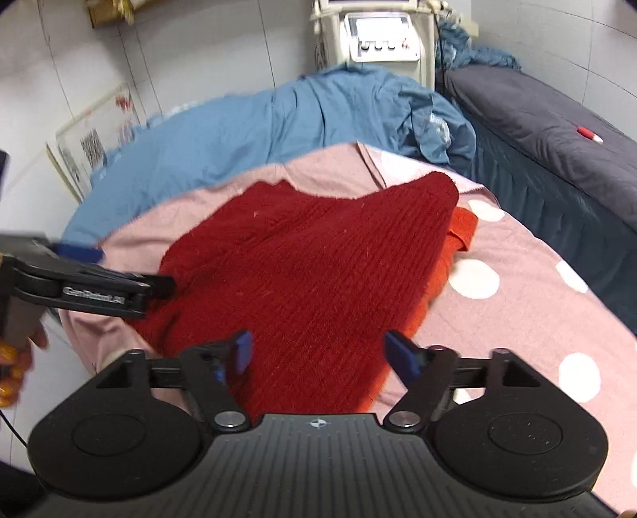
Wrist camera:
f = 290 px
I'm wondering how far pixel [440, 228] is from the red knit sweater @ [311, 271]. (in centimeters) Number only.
12.2
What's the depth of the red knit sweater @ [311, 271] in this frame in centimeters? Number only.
24.5
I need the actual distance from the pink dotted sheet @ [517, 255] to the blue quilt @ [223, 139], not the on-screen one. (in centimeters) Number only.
52.7
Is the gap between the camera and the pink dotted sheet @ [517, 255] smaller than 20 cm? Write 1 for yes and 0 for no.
0
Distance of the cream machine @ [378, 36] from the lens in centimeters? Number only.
79.2
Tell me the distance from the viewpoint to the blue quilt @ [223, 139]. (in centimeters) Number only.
48.9
